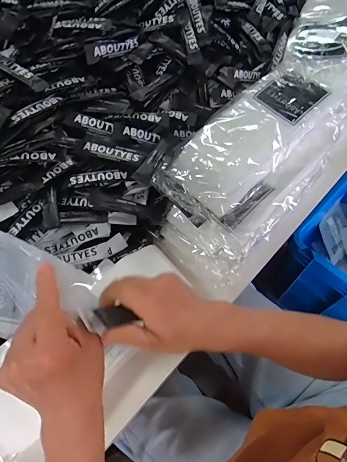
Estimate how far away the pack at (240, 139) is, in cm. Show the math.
Edge pixels: (182, 206), (321, 83)
Real size ≈ 29.7 cm
Size in the image = √((321 - 182)² + (206 - 83)²) = 186 px
Focal length ≈ 310 px
Distance = focal length · real size / size in the image = 310 · 29.7 / 186 = 49.5 cm
